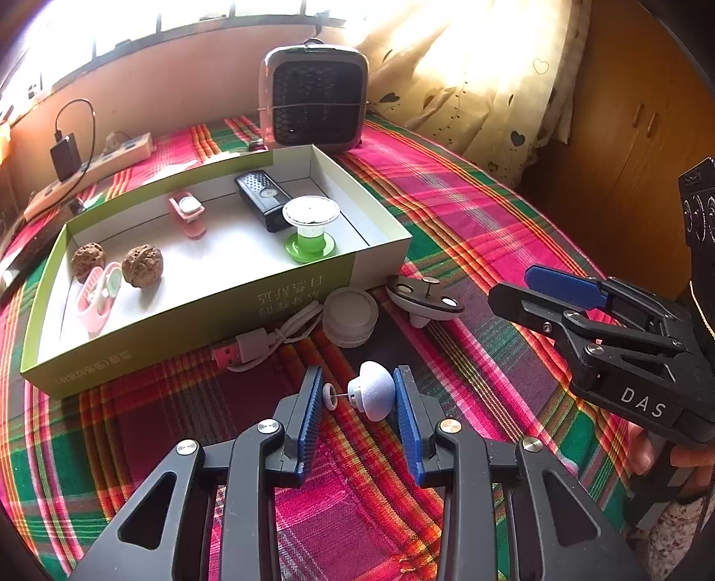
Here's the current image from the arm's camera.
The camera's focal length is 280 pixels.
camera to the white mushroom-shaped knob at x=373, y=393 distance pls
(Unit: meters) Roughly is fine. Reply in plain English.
The camera depth at the white mushroom-shaped knob at x=373, y=393 is 0.10 m.
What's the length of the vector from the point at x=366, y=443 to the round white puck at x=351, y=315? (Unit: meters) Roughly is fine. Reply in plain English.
A string stretched from the point at x=366, y=443 to the round white puck at x=351, y=315 would measure 0.06 m.
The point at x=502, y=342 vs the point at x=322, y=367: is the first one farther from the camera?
yep
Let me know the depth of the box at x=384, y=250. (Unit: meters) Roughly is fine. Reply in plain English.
In camera coordinates, the box at x=384, y=250 has a depth of 0.14 m.
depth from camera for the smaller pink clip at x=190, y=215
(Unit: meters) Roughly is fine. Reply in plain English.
From where the picture was taken, the smaller pink clip at x=190, y=215 is about 0.16 m away.
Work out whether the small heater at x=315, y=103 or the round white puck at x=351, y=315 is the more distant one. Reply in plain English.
Measured from the camera, the farther of the small heater at x=315, y=103 and the round white puck at x=351, y=315 is the small heater.
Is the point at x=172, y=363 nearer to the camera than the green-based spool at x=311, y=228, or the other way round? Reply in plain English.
Of the green-based spool at x=311, y=228 and the point at x=172, y=363, the shallower in depth is the point at x=172, y=363.
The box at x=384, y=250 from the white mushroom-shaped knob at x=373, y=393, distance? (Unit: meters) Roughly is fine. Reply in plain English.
The white mushroom-shaped knob at x=373, y=393 lies at a distance from the box at x=384, y=250 of about 0.07 m.
